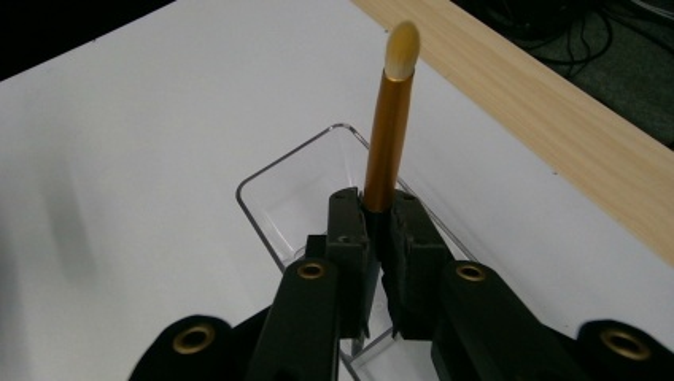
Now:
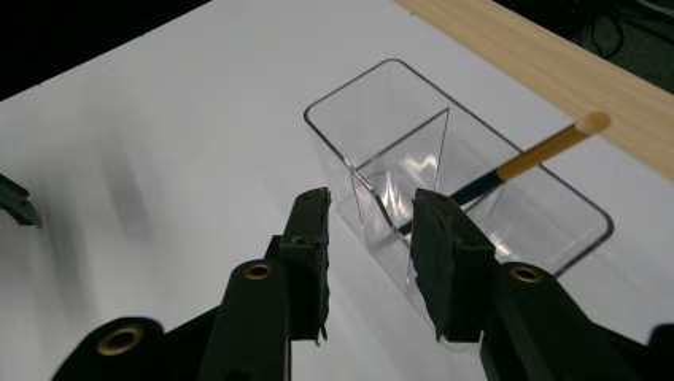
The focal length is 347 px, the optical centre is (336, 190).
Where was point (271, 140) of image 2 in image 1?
[227, 171]
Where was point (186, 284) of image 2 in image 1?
[127, 338]
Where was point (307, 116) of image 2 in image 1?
[241, 188]
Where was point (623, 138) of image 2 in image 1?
[598, 182]
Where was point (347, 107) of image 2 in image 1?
[290, 172]
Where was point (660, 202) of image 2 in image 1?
[628, 263]
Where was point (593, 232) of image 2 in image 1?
hidden
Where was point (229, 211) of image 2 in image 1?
[178, 254]
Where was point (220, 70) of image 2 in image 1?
[177, 85]
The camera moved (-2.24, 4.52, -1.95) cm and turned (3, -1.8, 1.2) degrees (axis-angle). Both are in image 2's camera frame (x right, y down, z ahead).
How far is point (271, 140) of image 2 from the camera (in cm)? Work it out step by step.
Same point in image 1: (227, 171)
Lens distortion: small
Without the rotation = (227, 171) rotated by (-3, 1.8, -1.2) degrees = (239, 191)
Disparity in y = 191 - 140 = 51 px
Pixels from centre = 191 - 190 = 1 px
Depth = (focal length · move down - pixels from centre · move ahead) / disparity = (347 · 4.52 - 1 · (-1.95)) / 51 = (1568.44 - (-1.95)) / 51 = 1570.39 / 51 = 30.8 cm
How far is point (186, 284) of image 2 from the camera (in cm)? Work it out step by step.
Same point in image 1: (127, 338)
Lens distortion: small
Without the rotation = (127, 338) rotated by (-3, 1.8, -1.2) degrees = (140, 361)
Disparity in y = 361 - 284 = 77 px
Pixels from centre = 361 - 190 = 171 px
Depth = (focal length · move down - pixels from centre · move ahead) / disparity = (347 · 4.52 - 171 · (-1.95)) / 77 = (1568.44 - (-333.45)) / 77 = 1901.89 / 77 = 24.7 cm
